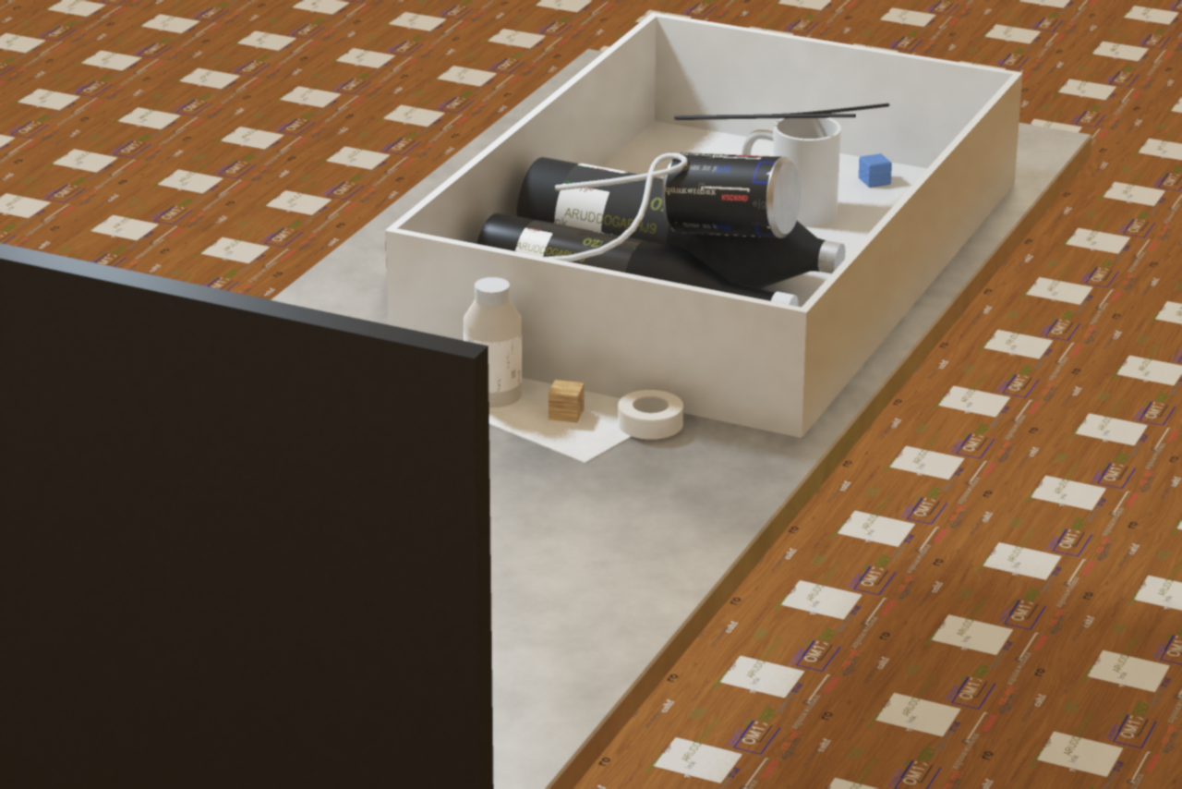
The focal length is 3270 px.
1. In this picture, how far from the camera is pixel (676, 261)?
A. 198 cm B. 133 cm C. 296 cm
C.
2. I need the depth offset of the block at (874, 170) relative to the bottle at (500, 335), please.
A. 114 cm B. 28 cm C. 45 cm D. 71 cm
C.
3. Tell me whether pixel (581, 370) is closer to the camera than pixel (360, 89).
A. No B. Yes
B.
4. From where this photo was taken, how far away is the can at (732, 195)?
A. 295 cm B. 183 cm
A.
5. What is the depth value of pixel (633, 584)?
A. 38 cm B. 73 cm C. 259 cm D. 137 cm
C.
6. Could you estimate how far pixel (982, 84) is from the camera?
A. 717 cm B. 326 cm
B.
